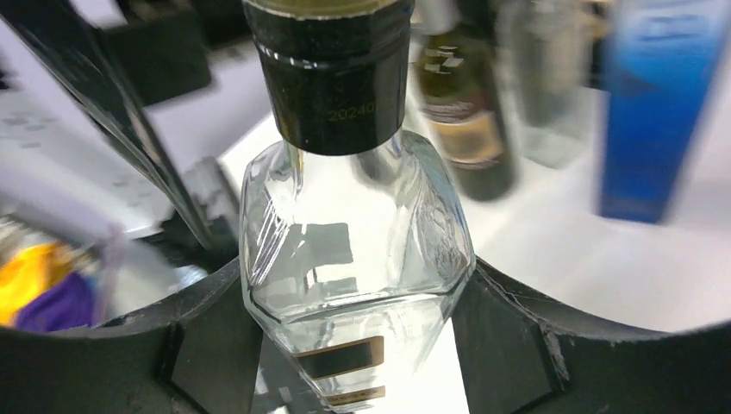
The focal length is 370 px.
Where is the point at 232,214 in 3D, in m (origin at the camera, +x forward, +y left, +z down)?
(0.652, 0.230, 0.010)

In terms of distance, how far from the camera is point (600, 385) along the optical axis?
0.056 meters

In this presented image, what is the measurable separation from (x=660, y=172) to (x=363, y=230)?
12.49 inches

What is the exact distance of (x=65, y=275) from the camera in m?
0.727

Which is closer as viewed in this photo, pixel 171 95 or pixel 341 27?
pixel 341 27

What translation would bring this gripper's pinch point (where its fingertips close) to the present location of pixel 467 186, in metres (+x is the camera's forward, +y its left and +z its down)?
(0.280, -0.121, -0.042)

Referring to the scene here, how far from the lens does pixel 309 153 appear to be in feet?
0.275

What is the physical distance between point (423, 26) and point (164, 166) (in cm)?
23.2

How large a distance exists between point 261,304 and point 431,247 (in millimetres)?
47

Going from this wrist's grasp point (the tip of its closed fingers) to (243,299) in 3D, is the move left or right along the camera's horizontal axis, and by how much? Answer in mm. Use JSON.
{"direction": "left", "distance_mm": 32}

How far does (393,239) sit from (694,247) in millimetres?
376

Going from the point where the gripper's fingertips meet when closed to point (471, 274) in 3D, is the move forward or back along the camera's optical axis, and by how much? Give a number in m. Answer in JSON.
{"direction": "back", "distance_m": 0.035}

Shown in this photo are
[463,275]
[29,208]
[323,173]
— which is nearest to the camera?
[323,173]

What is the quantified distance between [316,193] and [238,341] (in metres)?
0.051

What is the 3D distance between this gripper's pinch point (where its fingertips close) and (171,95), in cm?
12.1

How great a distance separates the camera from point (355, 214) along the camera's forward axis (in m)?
0.091

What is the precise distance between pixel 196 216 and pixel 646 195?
0.362 m

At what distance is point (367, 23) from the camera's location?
6.3 cm

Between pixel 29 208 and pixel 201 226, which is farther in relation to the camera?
pixel 29 208

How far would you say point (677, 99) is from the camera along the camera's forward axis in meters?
0.240

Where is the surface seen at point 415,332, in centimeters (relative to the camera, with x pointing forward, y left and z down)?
(11.4, -1.6, 3.8)

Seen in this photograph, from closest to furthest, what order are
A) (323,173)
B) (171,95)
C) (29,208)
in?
(323,173), (171,95), (29,208)

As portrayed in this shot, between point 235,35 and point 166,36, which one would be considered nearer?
point 166,36

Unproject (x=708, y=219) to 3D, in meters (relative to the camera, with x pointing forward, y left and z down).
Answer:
(0.338, -0.315, 0.010)

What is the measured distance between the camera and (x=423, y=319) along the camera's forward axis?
0.110 m

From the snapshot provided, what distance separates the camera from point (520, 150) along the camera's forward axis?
465 mm

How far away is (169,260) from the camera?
497mm
